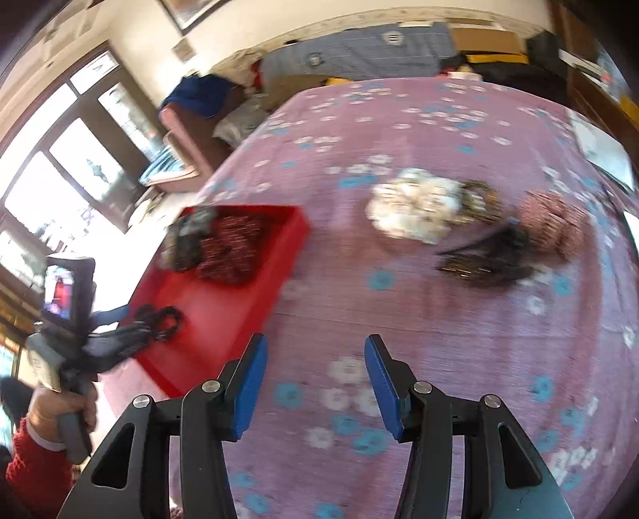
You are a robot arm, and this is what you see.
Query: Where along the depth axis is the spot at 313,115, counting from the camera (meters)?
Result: around 0.452 m
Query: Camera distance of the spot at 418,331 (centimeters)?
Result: around 18.0 cm
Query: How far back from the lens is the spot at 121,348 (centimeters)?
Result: around 16.4 cm
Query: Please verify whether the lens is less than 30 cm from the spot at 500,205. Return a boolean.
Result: true
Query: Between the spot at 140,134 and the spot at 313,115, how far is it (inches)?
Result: around 139.5 in
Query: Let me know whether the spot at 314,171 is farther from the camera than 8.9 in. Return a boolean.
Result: true
